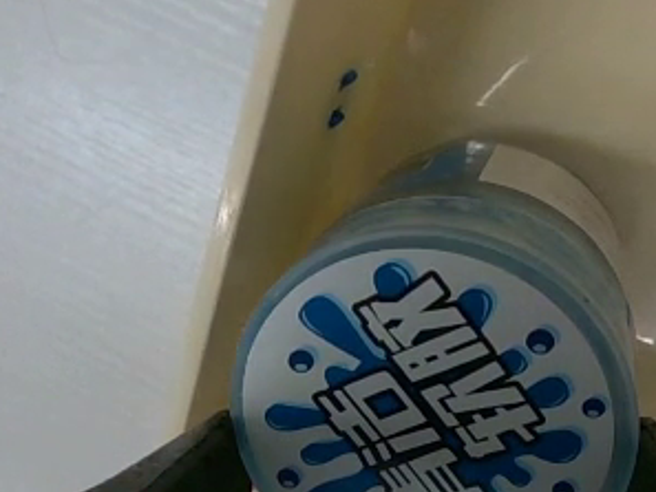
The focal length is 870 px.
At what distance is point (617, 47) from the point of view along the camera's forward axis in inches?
7.26

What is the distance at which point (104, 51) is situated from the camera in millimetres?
230

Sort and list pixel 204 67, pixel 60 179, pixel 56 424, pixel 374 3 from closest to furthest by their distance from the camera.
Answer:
pixel 374 3
pixel 204 67
pixel 60 179
pixel 56 424

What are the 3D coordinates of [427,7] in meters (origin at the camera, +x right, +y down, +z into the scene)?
(0.022, -0.053, 0.195)

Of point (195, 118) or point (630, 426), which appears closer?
point (630, 426)

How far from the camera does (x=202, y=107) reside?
0.744ft

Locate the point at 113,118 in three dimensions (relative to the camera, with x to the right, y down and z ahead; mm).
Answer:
(-54, -32, 236)

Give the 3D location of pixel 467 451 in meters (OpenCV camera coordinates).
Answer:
(0.021, 0.031, 0.129)

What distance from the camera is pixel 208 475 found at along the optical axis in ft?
0.41

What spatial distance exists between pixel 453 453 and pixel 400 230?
0.117 ft

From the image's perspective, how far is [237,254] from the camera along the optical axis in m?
0.16

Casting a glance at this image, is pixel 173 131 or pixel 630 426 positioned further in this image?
pixel 173 131

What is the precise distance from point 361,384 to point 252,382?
0.056 feet

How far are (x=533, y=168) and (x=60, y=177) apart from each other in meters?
0.14

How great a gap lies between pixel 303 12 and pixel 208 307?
2.11 inches

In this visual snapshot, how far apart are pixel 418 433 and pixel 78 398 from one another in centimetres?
17.5

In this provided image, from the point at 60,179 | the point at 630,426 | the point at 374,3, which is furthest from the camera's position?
the point at 60,179

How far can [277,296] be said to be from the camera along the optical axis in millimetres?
131

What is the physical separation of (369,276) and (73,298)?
0.16 meters

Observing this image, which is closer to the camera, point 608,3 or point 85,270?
point 608,3

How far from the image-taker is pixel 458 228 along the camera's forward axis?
4.83 inches

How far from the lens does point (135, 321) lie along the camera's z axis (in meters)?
0.26

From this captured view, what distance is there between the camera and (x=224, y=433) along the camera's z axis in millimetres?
135
